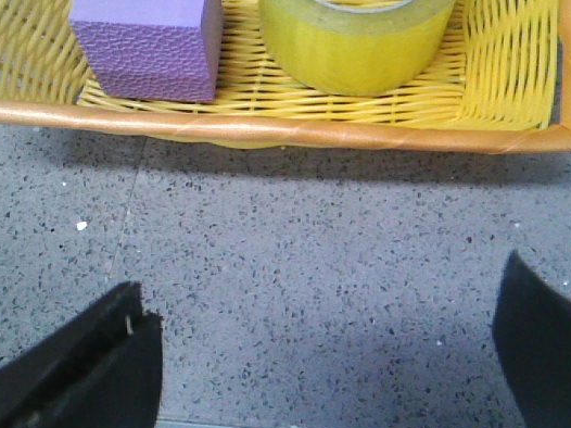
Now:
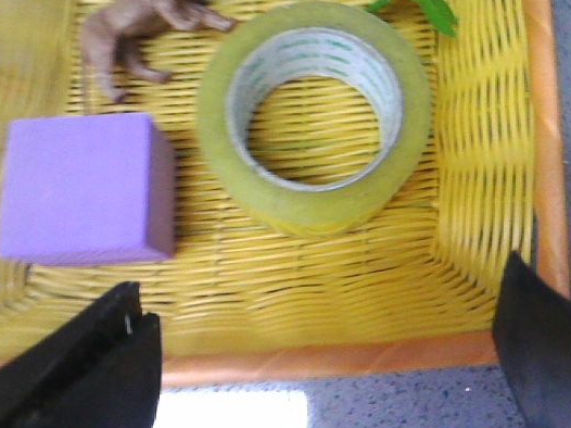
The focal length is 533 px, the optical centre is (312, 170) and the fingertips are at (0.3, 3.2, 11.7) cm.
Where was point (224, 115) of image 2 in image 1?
out of view
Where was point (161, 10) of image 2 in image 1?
out of view
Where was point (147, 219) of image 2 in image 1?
[203, 12]
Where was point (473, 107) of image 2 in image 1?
out of view
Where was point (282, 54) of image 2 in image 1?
out of view
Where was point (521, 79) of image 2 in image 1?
out of view
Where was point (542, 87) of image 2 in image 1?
out of view
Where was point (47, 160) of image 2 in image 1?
out of view
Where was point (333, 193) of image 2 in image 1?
[374, 15]
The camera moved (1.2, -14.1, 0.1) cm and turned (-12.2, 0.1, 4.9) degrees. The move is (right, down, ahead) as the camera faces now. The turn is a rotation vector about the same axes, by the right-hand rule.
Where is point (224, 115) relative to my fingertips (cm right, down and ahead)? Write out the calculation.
In image 1: out of view, so can't triangulate
Depth ≈ 25.2 cm
Right of the camera = (x − centre x) × depth / focal length = (224 − 312) × 25.2 / 533 = -4.2 cm
Down from the camera = (y − centre y) × depth / focal length = (115 − 170) × 25.2 / 533 = -2.6 cm
From the fingertips = (right, down, depth) − fingertips = (-4.2, -2.6, 25.2) − (0.3, 3.2, 11.7) = (-4.5, -5.8, 13.5) cm
Between the fingers? no
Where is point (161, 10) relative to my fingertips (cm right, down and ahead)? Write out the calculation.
In image 1: out of view, so can't triangulate
Depth ≈ 29.6 cm
Right of the camera = (x − centre x) × depth / focal length = (161 − 312) × 29.6 / 533 = -8.4 cm
Down from the camera = (y − centre y) × depth / focal length = (10 − 170) × 29.6 / 533 = -8.9 cm
From the fingertips = (right, down, depth) − fingertips = (-8.4, -8.9, 29.6) − (0.3, 3.2, 11.7) = (-8.7, -12.1, 17.9) cm
Between the fingers? no
